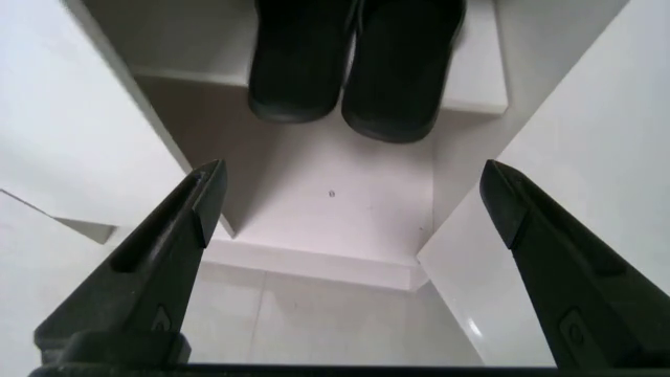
Query: If I'm looking through this camera, how far away is the surface at (87, 30)? [metres] Number only.
Result: 0.156
Query: If I'm looking through this camera, how far away is the surface at (25, 339)? [metres] Number only.
Result: 0.507
Query: If I'm looking through this camera, how far away is the surface at (384, 150)? [metres] Number only.
Result: 0.465
Query: If I'm looking through this camera, how far away is the surface at (332, 127)? [metres] Number only.
Result: 0.483
Query: If I'm looking through this camera, how far away is the surface at (461, 41)? [metres] Number only.
Result: 0.273
Query: If I'm looking through this camera, how far away is the surface at (329, 102)? [metres] Number only.
Result: 0.248
